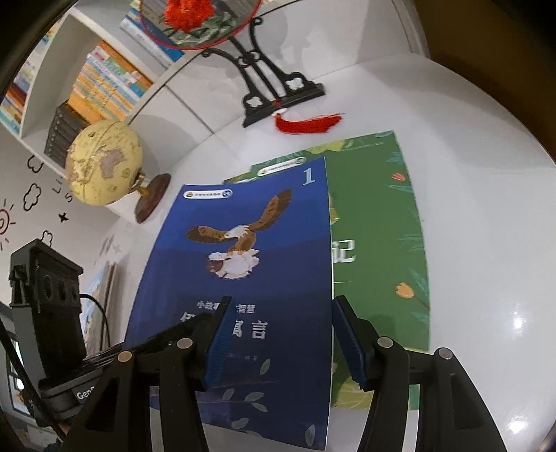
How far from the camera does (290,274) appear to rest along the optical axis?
14.4cm

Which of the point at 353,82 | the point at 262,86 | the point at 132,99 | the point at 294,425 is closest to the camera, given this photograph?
the point at 294,425

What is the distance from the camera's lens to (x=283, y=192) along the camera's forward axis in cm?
18.6

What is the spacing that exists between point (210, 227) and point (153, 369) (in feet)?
0.477

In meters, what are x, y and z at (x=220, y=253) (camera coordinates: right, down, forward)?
(-0.051, 0.006, 0.174)

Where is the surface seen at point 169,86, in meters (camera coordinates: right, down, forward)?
(-0.227, -0.328, 0.303)

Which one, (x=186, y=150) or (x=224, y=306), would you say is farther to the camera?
(x=186, y=150)

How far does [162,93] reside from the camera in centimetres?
31.1

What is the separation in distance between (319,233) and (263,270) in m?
0.048

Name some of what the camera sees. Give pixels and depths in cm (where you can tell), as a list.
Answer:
- bookshelf [104,80]
- green book [379,226]: 13.6 cm
- black ornamental stand [278,94]: 29.0 cm
- red tassel [306,123]: 24.4 cm
- globe [104,163]: 26.8 cm

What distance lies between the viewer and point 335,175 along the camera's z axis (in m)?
0.174

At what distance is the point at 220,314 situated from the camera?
97 millimetres

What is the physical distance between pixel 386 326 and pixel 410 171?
0.126 metres

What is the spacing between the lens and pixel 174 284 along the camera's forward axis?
163mm

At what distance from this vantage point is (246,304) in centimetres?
14.2

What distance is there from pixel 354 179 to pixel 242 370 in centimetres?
16.3

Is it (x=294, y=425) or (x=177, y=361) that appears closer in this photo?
(x=177, y=361)

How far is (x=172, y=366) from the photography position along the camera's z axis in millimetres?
60
